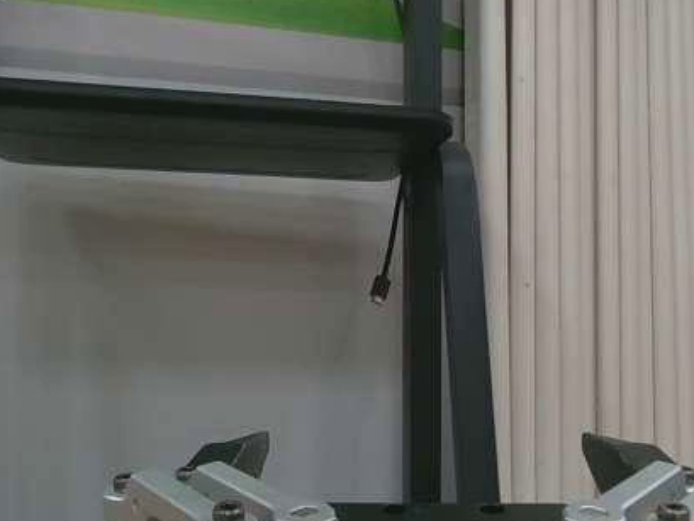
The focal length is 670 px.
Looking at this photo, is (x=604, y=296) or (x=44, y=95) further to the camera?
(x=604, y=296)

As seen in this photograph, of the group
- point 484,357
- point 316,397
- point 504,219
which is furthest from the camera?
point 316,397

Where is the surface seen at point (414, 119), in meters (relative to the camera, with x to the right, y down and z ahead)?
(0.067, -0.136, 0.649)

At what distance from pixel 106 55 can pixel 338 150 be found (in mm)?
376

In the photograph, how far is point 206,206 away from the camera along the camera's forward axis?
915 millimetres

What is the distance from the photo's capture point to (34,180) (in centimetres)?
87.0

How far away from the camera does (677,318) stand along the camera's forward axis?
89.1cm

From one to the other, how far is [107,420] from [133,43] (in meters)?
0.494

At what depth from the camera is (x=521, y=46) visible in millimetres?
869

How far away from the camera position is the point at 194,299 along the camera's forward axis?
90.5cm

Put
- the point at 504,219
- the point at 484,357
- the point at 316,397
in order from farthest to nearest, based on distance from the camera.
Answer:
1. the point at 316,397
2. the point at 504,219
3. the point at 484,357

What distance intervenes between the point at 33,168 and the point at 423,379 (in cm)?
55.9

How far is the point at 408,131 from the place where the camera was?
2.184 ft

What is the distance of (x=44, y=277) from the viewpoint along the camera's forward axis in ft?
2.844

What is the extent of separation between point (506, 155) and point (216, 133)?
389 millimetres

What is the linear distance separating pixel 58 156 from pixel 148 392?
31.7 cm

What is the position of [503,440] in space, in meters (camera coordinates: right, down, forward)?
(0.198, 0.229, 0.823)

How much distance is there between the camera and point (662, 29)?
3.001 feet

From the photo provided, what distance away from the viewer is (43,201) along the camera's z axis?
0.871 metres

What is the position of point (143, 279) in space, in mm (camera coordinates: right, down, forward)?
(-266, 26, 893)

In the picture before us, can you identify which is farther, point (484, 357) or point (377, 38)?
point (377, 38)

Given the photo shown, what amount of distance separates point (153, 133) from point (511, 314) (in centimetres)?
47.6

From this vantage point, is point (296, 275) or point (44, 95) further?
point (296, 275)
